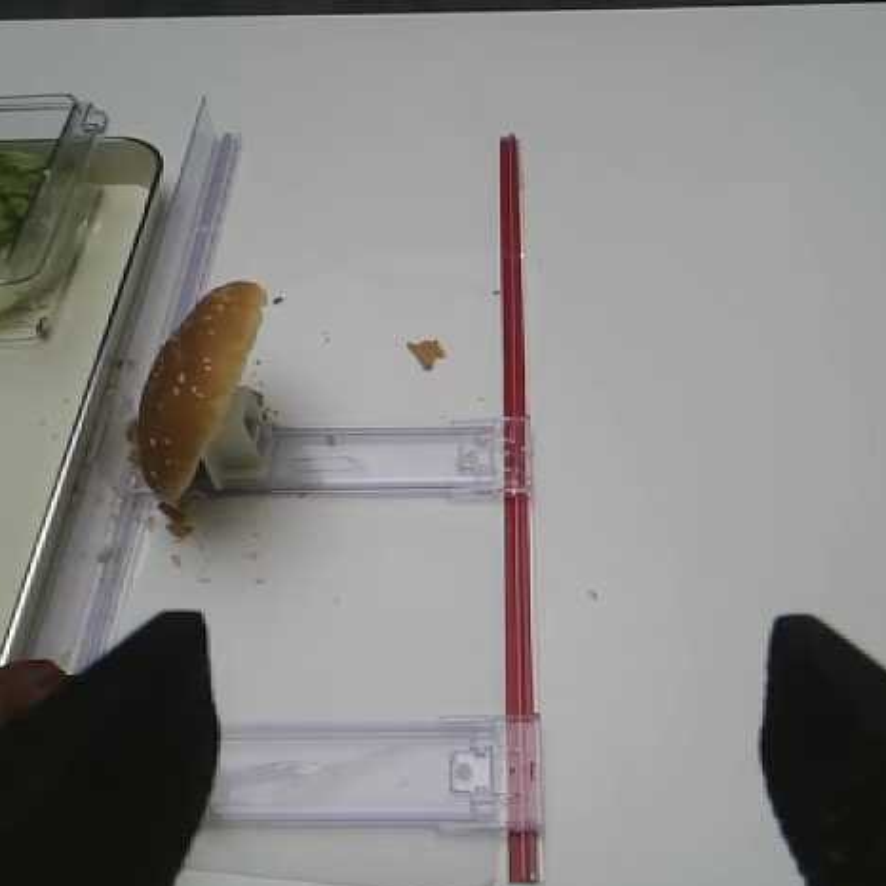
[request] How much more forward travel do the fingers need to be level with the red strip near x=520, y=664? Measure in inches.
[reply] 7.7 in.
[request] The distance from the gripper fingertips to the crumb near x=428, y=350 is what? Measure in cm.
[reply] 33.7 cm.
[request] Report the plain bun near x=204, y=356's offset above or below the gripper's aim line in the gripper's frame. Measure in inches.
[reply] Down: 1.0 in.
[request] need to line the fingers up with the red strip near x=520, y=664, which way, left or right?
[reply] Right.
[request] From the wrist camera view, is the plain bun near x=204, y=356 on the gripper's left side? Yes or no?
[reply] Yes.
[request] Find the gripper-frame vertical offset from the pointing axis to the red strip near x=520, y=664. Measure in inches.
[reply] Down: 5.5 in.
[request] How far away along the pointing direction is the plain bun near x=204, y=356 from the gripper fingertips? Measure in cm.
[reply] 22.6 cm.
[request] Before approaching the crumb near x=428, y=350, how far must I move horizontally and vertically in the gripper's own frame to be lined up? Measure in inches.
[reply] Left: 1.1 in; down: 2.2 in.
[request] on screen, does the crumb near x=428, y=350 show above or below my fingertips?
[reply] Above.
